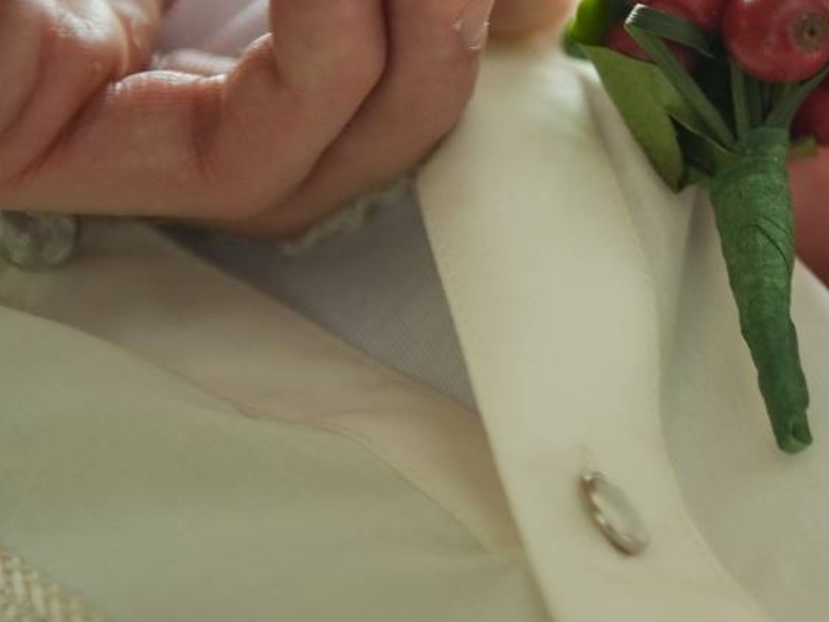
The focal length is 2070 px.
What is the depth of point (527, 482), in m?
0.256
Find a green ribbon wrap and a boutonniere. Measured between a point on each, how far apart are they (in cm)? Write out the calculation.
Green ribbon wrap: pixel (764, 273), depth ≈ 25.9 cm
Boutonniere: pixel (747, 59), depth ≈ 26.2 cm
Offset across the image ≈ 2.7 cm
Depth offset = 26.2 - 25.9 = 0.3 cm
Total distance = sqrt(offset across the image^2 + depth offset^2) = sqrt(2.7^2 + 0.3^2) = 2.7 cm
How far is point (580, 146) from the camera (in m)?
0.287
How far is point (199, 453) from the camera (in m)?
0.259
